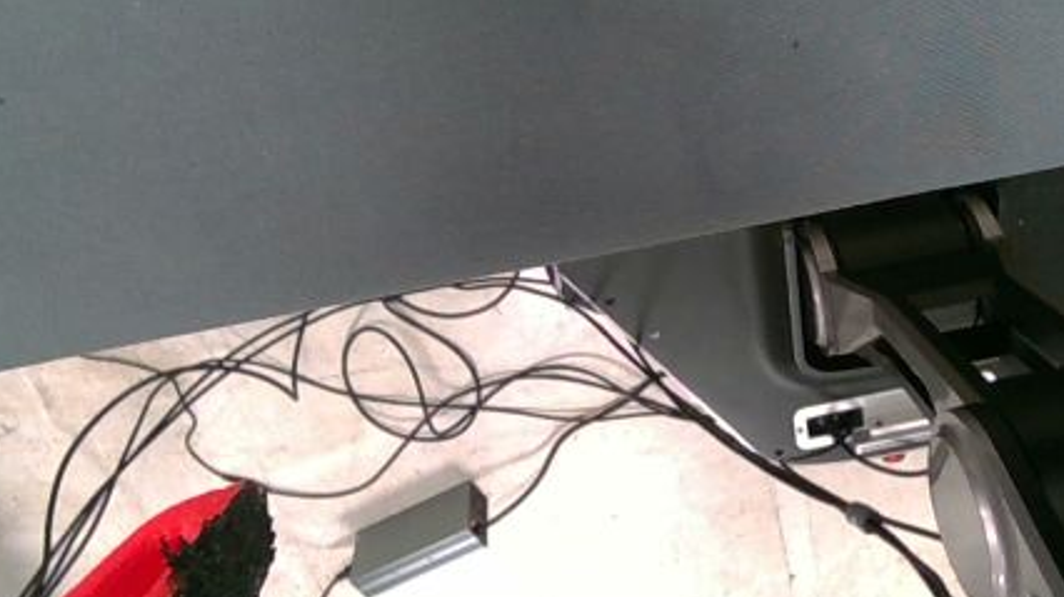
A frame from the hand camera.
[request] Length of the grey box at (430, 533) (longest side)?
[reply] I'd put the grey box at (430, 533) at 22 centimeters.
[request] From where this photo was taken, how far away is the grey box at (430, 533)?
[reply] Its depth is about 142 centimeters.
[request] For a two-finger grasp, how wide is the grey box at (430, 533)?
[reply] Maybe 9 centimeters.
